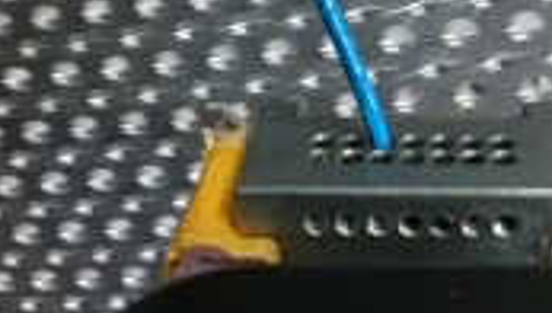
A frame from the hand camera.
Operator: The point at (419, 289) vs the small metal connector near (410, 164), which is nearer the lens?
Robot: I'd say the point at (419, 289).
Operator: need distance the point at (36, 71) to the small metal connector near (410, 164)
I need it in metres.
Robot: That's roughly 0.243 metres.
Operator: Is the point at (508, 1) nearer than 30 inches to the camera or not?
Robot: yes
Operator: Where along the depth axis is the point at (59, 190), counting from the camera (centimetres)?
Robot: About 36.4 centimetres from the camera.
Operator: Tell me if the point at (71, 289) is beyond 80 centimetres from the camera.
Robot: no
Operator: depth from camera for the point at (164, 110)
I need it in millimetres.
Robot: Estimated at 332 millimetres.
